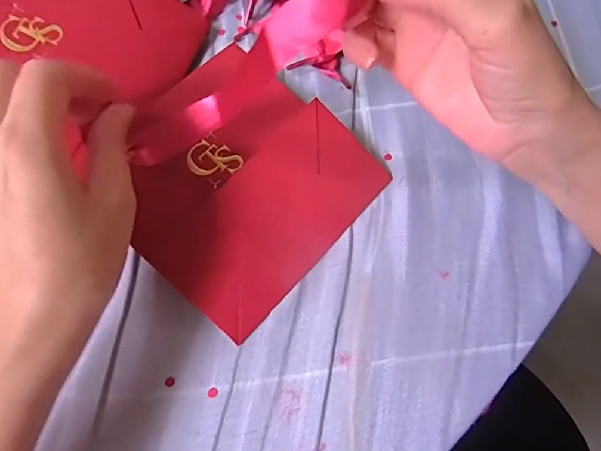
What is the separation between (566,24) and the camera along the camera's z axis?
32.7 cm

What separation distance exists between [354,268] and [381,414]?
82 millimetres

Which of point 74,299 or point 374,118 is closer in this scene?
point 74,299

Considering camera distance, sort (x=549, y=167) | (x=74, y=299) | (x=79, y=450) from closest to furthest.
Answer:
(x=74, y=299)
(x=549, y=167)
(x=79, y=450)

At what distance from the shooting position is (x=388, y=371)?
249 mm

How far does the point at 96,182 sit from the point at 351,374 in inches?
6.39

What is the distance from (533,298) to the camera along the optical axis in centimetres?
25.9

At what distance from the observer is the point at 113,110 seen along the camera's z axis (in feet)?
0.736

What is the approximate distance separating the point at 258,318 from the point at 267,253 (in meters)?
0.037

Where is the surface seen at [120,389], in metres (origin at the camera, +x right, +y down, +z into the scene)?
(-0.098, 0.090, 0.253)

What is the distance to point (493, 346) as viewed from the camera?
0.249 m

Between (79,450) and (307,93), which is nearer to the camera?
(79,450)

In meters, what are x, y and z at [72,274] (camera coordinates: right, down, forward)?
(-0.091, 0.020, 0.185)

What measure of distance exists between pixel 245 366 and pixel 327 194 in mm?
111

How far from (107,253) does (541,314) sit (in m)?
0.234

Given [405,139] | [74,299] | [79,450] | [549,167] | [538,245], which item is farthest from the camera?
[405,139]

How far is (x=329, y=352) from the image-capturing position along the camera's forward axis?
0.827ft

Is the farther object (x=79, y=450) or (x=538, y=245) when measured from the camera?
(x=538, y=245)

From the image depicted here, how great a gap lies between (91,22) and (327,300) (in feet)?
0.757

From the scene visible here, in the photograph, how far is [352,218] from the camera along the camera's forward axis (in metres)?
0.280

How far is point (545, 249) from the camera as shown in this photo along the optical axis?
0.876 feet

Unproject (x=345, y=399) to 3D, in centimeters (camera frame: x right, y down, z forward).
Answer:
(2.5, 9.6, 24.5)

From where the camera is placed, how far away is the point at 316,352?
25.2cm
